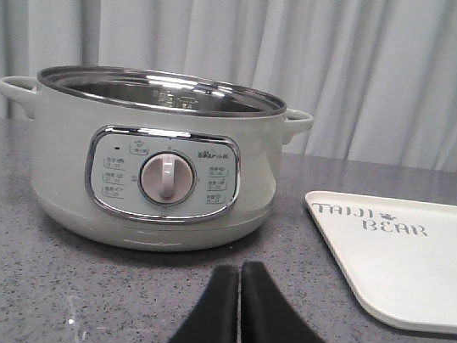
Do you need to move left to be aligned with the tray at (426,267)? Write 1 for yes and 0 for no. -> 0
Estimate how much forward motion is left before the fingertips come level with the tray at (426,267). Use centimeters. -> 25.3 cm
